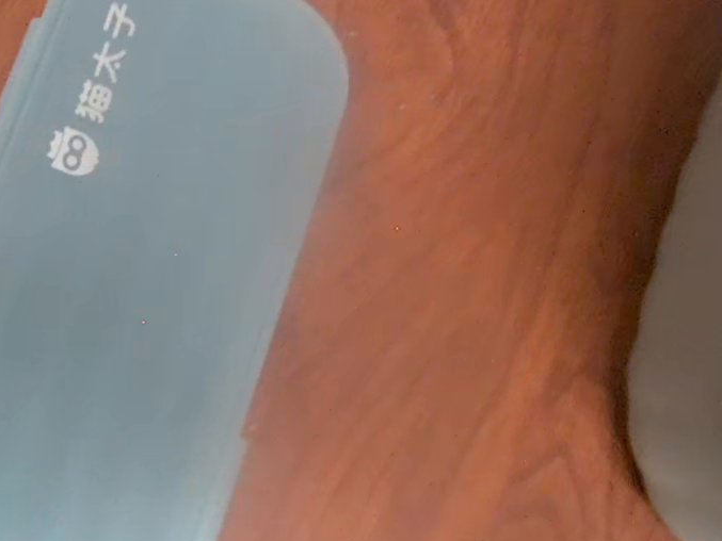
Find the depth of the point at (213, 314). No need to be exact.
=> 16 centimeters
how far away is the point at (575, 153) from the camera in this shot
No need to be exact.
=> 23 centimeters
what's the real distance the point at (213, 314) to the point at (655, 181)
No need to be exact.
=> 14 centimeters
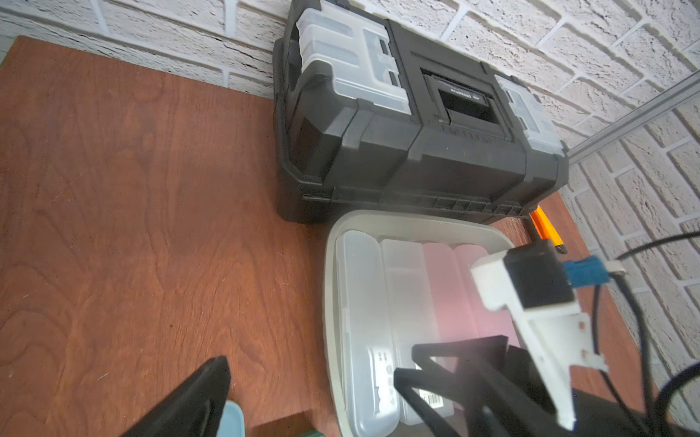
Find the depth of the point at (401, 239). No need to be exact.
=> 39 centimeters
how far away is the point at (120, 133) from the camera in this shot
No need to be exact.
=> 31 centimeters
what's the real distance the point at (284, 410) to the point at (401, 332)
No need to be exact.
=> 16 centimeters
